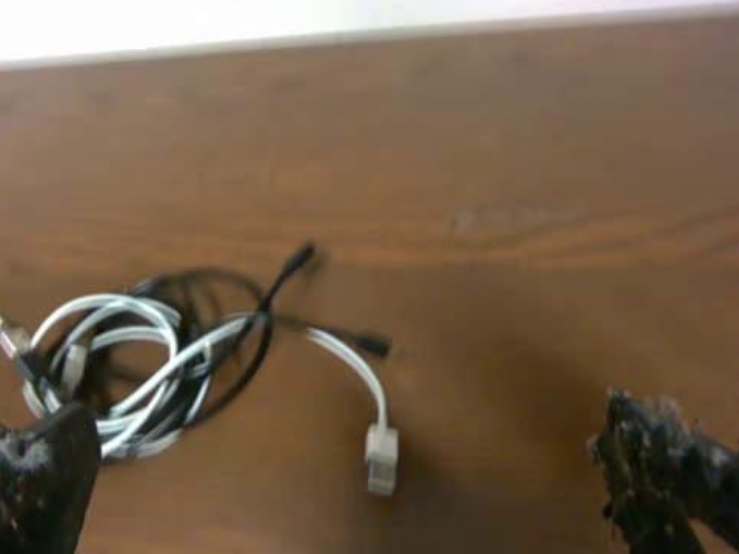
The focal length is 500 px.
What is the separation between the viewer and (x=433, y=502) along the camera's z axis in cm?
21.4

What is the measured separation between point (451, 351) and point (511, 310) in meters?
0.043

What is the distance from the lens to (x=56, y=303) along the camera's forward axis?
12.05 inches

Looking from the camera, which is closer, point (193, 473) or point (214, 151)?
point (193, 473)

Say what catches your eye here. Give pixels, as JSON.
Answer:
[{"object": "cables", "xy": [143, 362]}]

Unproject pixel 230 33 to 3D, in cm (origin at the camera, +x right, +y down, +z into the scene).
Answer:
(-15.1, -26.4, 52.9)

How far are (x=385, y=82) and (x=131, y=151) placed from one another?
233 mm

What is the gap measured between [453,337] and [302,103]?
0.901 feet

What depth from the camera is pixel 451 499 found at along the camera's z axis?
0.214 meters

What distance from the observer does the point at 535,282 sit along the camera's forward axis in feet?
0.945

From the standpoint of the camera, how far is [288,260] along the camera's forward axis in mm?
313

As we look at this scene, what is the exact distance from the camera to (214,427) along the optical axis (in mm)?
243

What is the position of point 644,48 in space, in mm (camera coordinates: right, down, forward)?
(242, -202, 452)

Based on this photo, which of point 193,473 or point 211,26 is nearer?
point 193,473

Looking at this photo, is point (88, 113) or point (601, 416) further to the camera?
point (88, 113)

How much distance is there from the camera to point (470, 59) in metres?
0.467

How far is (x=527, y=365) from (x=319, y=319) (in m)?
0.113

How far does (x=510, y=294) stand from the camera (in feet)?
0.931
